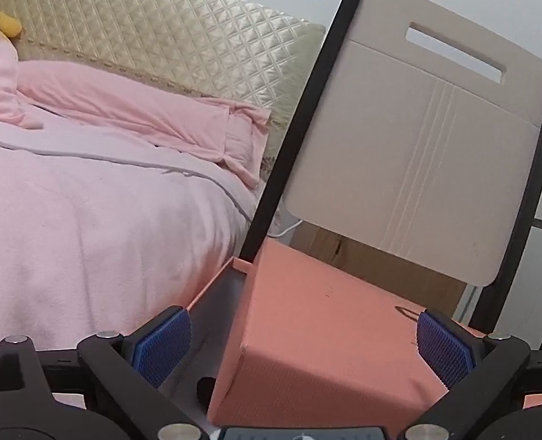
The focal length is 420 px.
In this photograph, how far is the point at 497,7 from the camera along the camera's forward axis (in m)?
1.28

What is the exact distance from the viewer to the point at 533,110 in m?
0.49

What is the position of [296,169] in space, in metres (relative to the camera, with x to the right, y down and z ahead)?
(0.030, -0.062, 0.509)

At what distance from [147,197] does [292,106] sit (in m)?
0.99

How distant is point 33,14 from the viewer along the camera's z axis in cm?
119.3

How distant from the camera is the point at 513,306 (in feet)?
3.80

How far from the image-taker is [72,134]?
49.1cm

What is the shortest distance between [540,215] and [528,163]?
865 mm

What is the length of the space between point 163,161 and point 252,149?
591mm

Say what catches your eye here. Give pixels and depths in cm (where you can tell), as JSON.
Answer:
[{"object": "bed", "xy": [25, 217], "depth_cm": 18.6}, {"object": "salmon-pink box", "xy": [323, 329]}]

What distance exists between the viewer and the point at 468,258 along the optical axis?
1.642 feet

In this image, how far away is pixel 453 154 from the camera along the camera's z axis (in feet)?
1.64

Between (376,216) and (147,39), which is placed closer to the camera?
(376,216)

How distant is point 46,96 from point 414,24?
0.76m

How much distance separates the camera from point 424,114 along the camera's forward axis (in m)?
0.50

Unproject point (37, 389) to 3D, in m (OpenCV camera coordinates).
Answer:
(-0.047, 0.033, 0.070)

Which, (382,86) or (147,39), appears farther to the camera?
(147,39)

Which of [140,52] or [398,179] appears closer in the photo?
[398,179]
